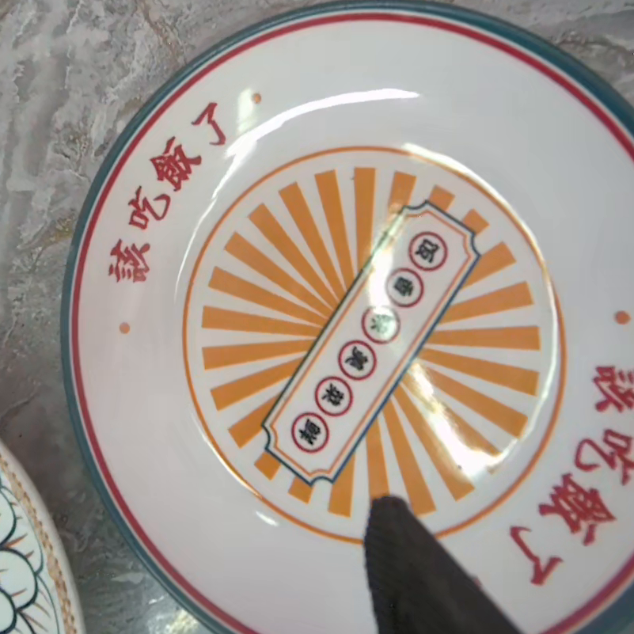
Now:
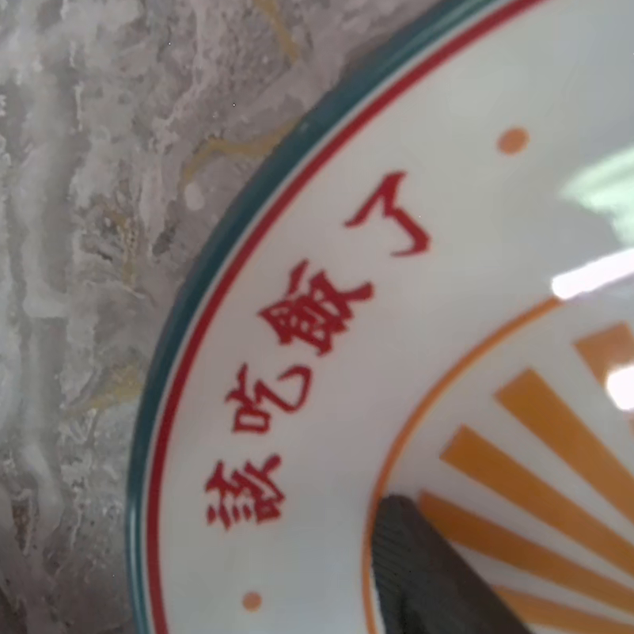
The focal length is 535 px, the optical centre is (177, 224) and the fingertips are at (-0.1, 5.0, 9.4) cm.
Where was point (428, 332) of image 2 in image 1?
[224, 184]
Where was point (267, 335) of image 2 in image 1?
[152, 173]
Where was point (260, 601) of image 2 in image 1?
[128, 329]
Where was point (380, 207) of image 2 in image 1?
[206, 118]
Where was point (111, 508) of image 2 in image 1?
[38, 313]
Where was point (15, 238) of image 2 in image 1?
[11, 143]
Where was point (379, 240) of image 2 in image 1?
[205, 134]
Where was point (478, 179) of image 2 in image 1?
[245, 113]
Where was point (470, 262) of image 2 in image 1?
[241, 151]
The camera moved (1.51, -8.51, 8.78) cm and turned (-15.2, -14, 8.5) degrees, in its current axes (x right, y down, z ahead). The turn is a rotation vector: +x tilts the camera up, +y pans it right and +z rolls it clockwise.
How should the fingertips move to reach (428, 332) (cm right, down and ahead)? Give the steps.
In image 1: (224, 184)
Lens distortion: small
With the camera's turn undone = (224, 184) rotated by (15.2, 14, -8.5) degrees = (350, 10)
Shift in y = 10 - 332 = -322 px
Pixels from centre = 10 - 224 = -214 px
Depth = (focal length · move down - pixels from centre · move ahead) / shift = (535 · (-8.51) - (-214) · 8.78) / (-322) = (-4552.85 - (-1878.92)) / (-322) = -2673.93 / (-322) = 8.3 cm
Right of the camera = (x - centre x) · depth / focal length = (428 - 177) · 8.3 / 535 = 3.9 cm
Down from the camera = (y - centre y) · depth / focal length = (332 - 224) · 8.3 / 535 = 1.7 cm
From the fingertips = (right, down, depth) - fingertips = (3.9, 1.7, 8.3) - (-0.1, 5.0, 9.4) = (4.0, -3.3, -1.1) cm
Would closing now pinch that exact spot? no
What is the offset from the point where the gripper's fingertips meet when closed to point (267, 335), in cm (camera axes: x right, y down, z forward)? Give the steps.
In image 1: (152, 173)
Lens distortion: small
With the camera's turn undone = (152, 173) rotated by (15.2, 14, -8.5) degrees = (268, 14)
Shift in y = 14 - 335 = -321 px
Pixels from centre = 14 - 224 = -210 px
Depth = (focal length · move down - pixels from centre · move ahead) / shift = (535 · (-8.51) - (-210) · 8.78) / (-321) = (-4552.85 - (-1843.8)) / (-321) = -2709.05 / (-321) = 8.4 cm
Right of the camera ≈ 1.4 cm
Down from the camera ≈ 1.6 cm
From the fingertips = (right, down, depth) - fingertips = (1.4, 1.6, 8.4) - (-0.1, 5.0, 9.4) = (1.5, -3.4, -1.0) cm
Would closing now pinch that exact spot? no
